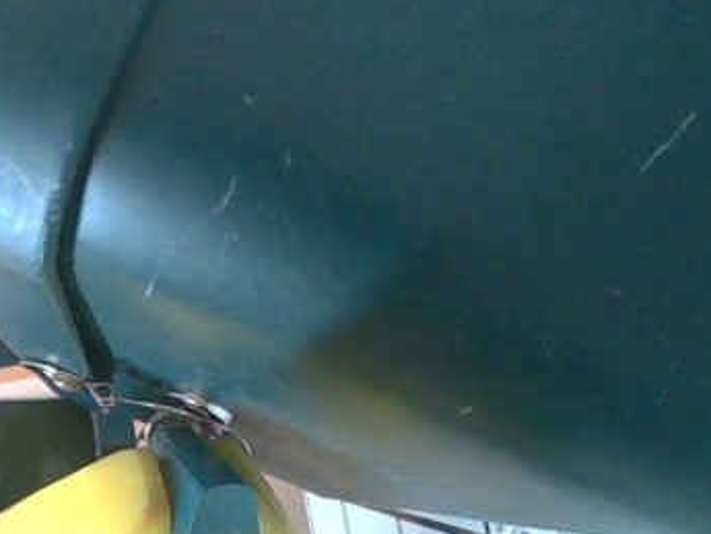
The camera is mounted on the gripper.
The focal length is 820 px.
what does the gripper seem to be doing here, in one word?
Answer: unclear
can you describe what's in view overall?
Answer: a big dark teal surface with a few light scratches fills most of the shot, with a dark groove running down its left side. at the bottom left there are yellow and teal parts with some thin wire or metal bits around them. a little of a pale, bright background shows along the bottom edge.
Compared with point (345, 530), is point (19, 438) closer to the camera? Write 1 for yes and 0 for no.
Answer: 1
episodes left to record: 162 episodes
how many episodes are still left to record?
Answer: 162 episodes
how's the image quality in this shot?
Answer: a bit soft and grainy
